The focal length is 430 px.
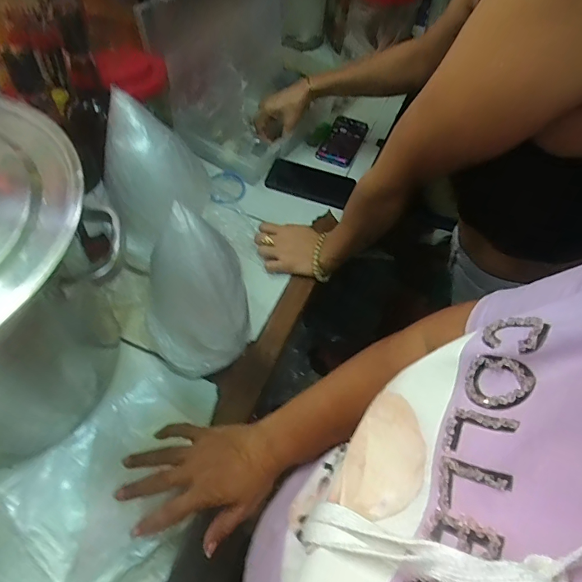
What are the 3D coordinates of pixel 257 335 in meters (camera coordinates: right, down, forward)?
(-0.052, 0.068, 0.657)

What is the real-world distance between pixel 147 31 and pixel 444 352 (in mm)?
757

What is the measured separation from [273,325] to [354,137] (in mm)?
497

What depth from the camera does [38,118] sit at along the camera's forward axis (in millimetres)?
403

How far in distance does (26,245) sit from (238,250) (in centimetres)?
41.2

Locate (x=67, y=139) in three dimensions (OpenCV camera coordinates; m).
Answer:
(-0.201, -0.136, 0.387)

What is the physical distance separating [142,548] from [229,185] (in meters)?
0.607

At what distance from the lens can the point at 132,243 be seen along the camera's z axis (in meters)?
0.623

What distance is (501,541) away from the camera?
7.78 inches

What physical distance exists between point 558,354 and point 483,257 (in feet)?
1.267

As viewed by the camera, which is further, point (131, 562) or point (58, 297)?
point (131, 562)

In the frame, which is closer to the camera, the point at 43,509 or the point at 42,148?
the point at 42,148

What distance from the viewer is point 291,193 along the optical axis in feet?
2.732

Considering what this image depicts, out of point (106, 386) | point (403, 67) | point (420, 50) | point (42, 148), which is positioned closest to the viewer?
point (42, 148)

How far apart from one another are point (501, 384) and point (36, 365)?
1.466 feet

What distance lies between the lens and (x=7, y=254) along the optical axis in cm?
33.3

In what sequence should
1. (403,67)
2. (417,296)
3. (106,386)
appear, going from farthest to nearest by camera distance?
(417,296), (403,67), (106,386)

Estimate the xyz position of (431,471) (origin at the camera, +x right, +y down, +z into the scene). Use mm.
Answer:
(75, 97, 231)

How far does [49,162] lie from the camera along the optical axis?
1.243 ft

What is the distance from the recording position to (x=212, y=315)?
473mm

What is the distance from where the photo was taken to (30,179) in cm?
37.1

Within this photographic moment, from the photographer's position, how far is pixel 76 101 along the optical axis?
604 mm

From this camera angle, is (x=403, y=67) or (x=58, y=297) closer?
(x=58, y=297)
